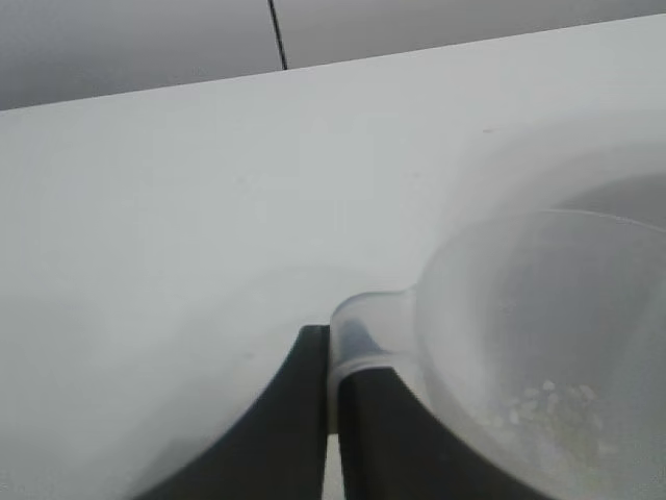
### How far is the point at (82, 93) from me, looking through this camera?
471 millimeters

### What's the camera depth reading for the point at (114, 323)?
250 millimeters

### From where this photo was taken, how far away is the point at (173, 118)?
360 millimeters

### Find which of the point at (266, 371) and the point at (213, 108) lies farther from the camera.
The point at (213, 108)

